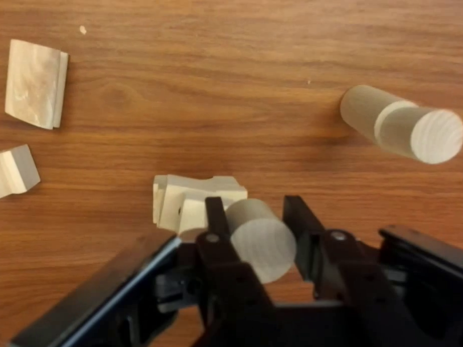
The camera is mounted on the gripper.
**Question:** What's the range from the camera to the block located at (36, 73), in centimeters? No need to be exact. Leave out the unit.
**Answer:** 24

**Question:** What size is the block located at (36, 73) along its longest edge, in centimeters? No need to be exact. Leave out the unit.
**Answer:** 5

